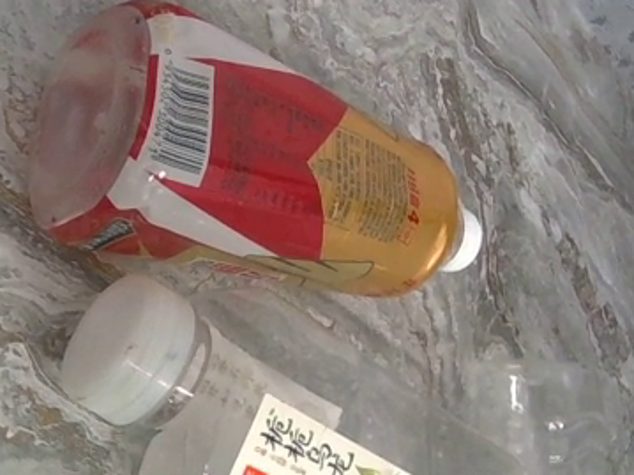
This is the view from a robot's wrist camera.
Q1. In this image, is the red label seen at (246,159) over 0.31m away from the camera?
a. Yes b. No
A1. b.

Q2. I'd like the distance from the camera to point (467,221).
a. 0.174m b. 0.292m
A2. b.

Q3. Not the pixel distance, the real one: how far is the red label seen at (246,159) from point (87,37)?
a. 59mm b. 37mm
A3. a.

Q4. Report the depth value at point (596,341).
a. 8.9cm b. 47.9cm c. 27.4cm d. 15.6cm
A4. b.

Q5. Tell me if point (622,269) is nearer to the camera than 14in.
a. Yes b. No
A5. b.

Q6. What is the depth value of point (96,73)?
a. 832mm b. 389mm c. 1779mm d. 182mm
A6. d.

